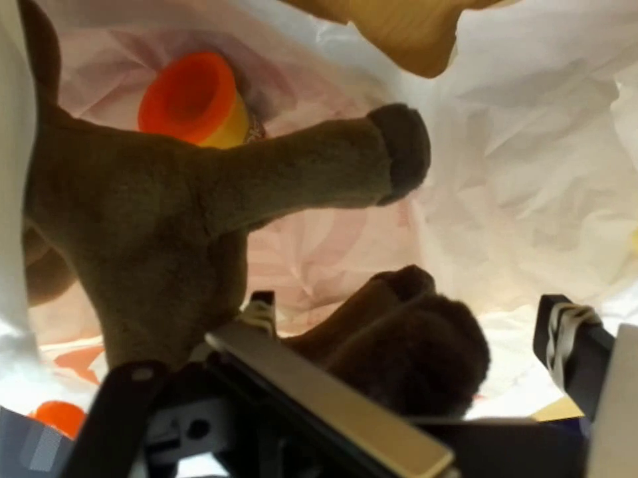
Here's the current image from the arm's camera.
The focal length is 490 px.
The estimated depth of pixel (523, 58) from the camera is 21.8 centimetres.
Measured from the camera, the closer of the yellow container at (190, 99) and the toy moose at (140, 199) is the toy moose.
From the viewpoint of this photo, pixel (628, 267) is 27.6 centimetres away.
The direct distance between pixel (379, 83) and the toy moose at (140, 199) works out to 13.5 centimetres.
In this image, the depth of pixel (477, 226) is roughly 29.3 centimetres.
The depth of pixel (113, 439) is 8.2 centimetres.
